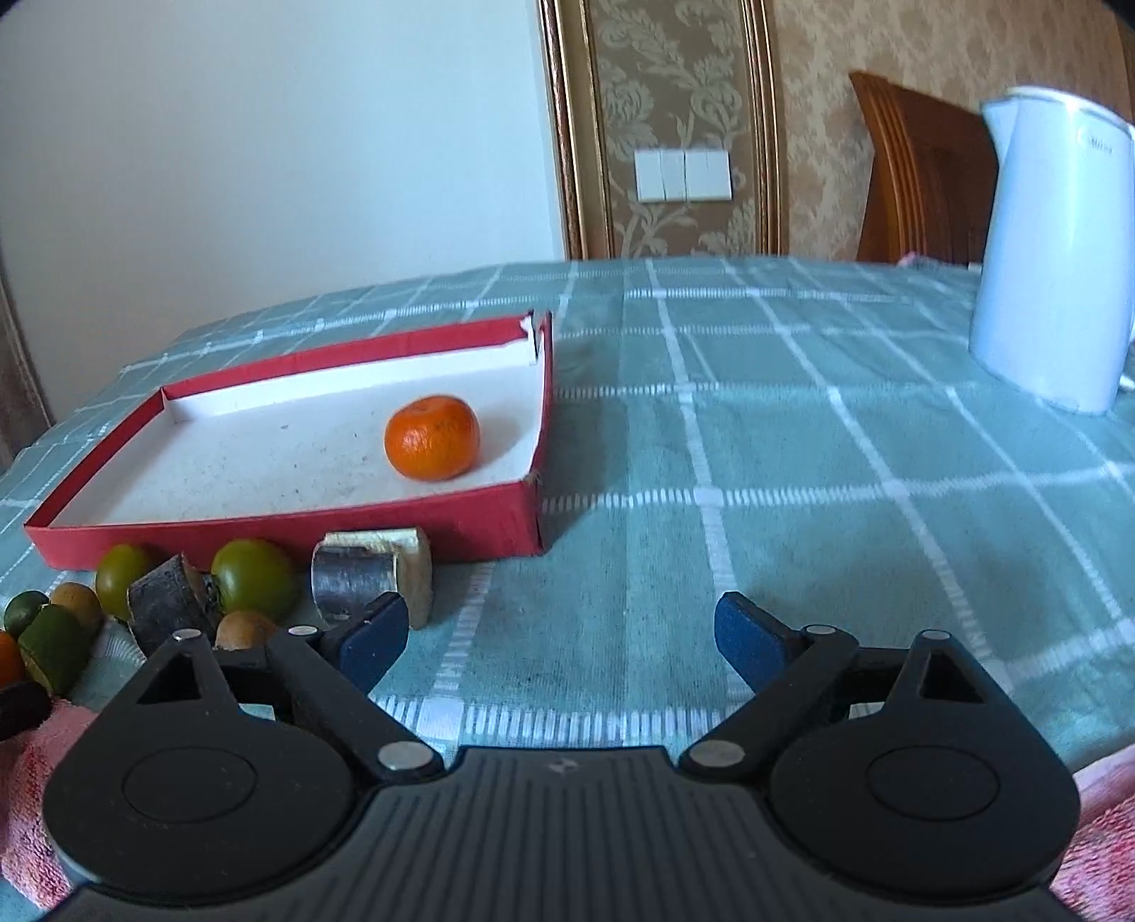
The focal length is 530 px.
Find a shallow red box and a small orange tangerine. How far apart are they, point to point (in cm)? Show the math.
Shallow red box: pixel (269, 450), depth ~ 29.1 cm
Small orange tangerine: pixel (431, 440), depth ~ 23.3 cm
Offset across the image ~ 12.2 cm
Depth offset = 29.1 - 23.3 = 5.8 cm
Straight-line distance = sqrt(offset across the image**2 + depth offset**2) = sqrt(12.2**2 + 5.8**2) = 13.5 cm
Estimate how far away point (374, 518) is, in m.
0.18
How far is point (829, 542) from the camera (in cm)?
18.8
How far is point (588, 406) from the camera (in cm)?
29.7
